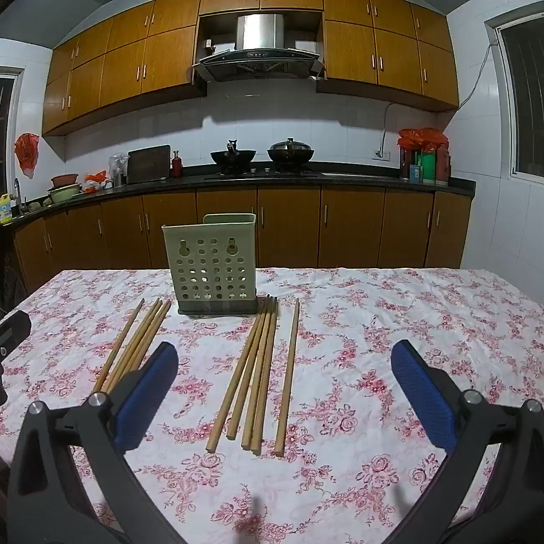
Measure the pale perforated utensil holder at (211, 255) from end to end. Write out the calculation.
Real span ≈ 15.9 cm
Opposite edges: (208, 214), (209, 314)
Span in pixels = √((209 − 208)² + (314 − 214)²) = 100 px
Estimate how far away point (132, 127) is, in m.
1.731
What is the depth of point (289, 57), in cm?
125.1
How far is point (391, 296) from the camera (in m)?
0.455
